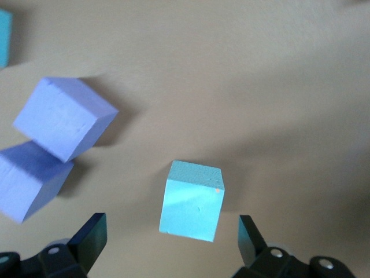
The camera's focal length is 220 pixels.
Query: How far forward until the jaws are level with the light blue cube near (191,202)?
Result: That'd be 6.1 centimeters.
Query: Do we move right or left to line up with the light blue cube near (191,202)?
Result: That's right.
